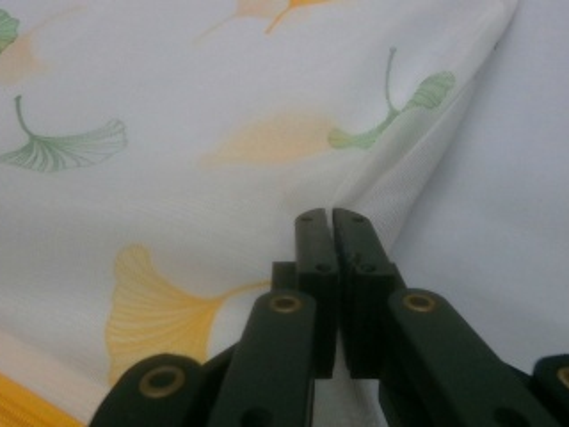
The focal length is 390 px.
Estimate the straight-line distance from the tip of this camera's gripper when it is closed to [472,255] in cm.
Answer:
5.6

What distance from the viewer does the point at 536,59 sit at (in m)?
0.17

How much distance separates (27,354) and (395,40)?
7.97 inches

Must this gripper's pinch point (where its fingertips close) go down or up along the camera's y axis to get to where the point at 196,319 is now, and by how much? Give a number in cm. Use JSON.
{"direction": "down", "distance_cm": 2.9}

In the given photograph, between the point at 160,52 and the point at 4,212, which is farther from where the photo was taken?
the point at 160,52

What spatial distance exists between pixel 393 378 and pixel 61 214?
0.445 feet

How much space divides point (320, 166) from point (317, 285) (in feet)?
0.28

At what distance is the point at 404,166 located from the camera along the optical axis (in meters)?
0.14

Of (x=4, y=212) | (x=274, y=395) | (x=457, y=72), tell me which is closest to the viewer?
(x=274, y=395)

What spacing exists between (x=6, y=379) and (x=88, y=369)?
2.5 centimetres

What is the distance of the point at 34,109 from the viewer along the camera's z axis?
17.8 cm

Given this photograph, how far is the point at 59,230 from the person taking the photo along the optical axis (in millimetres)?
147

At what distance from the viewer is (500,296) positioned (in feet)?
0.40

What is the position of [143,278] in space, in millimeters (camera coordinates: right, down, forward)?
(-50, 23, 138)

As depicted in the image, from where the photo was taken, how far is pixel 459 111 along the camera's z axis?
0.16 meters

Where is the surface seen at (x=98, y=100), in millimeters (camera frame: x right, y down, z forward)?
(-86, -52, 179)

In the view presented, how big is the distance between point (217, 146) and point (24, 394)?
4.28 inches

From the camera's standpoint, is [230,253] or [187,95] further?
[187,95]

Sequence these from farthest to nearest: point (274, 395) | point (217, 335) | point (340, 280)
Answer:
point (217, 335)
point (340, 280)
point (274, 395)

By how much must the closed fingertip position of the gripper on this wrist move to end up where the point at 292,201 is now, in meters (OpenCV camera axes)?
(-0.008, -0.011, 0.032)

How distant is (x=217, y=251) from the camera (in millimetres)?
139

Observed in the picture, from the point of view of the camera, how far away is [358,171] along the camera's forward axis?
0.14 m

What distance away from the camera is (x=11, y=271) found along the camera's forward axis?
0.461 ft

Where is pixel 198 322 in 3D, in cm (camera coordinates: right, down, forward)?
(-2.9, 3.7, 13.0)

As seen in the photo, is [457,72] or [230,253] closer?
[230,253]

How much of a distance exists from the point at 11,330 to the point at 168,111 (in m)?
0.10

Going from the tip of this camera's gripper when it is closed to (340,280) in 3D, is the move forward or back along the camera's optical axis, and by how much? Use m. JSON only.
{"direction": "back", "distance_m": 0.025}
